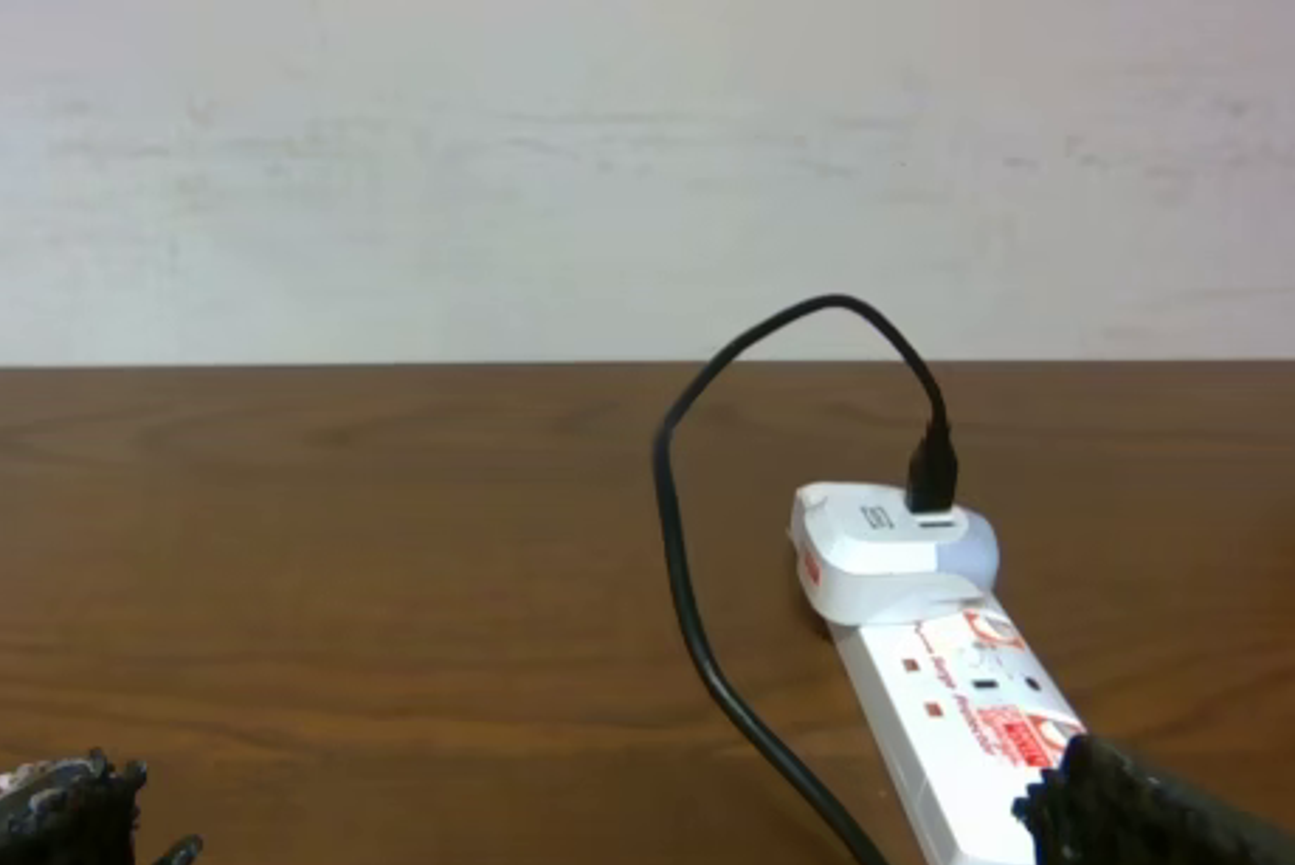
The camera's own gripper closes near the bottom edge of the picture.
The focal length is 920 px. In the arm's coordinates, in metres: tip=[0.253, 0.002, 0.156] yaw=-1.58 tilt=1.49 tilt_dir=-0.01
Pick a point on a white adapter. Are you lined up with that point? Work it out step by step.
White adapter: at (885, 545)
Going straight down, the gripper lands: below the picture
Offset right in the picture ≈ 0.115 m
Offset up in the picture ≈ 0.220 m
Picture right, in the arm's axes = (cos(yaw), sin(yaw)) = (cos(-1.58), sin(-1.58)) = (-0.009, -1.000)
Picture up, in the arm's axes = (-sin(yaw), cos(yaw)) = (1.000, -0.009)
Move = offset right · picture right + offset up · picture up = 0.115 · (-0.009, -1.000) + 0.220 · (1.000, -0.009) = (0.219, -0.117) m
Goal = tip + move = (0.253, 0.002) + (0.219, -0.117) = (0.472, -0.115) m
Length of the move = √(0.219² + (-0.117)²) = 0.248 m
Lined up (within 0.02 m)? 0.248 ≥ 0.02, so no
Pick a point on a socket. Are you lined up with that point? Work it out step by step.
Socket: at (975, 722)
Going straight down, the gripper lands: below the picture
Offset right in the picture ≈ 0.133 m
Offset up in the picture ≈ 0.161 m
Picture right, in the arm's axes = (cos(yaw), sin(yaw)) = (cos(-1.58), sin(-1.58)) = (-0.009, -1.000)
Picture up, in the arm's axes = (-sin(yaw), cos(yaw)) = (1.000, -0.009)
Move = offset right · picture right + offset up · picture up = 0.133 · (-0.009, -1.000) + 0.161 · (1.000, -0.009) = (0.160, -0.134) m
Goal = tip + move = (0.253, 0.002) + (0.160, -0.134) = (0.413, -0.132) m
Length of the move = √(0.160² + (-0.134)²) = 0.209 m
Lined up (within 0.02 m)? 0.209 ≥ 0.02, so no
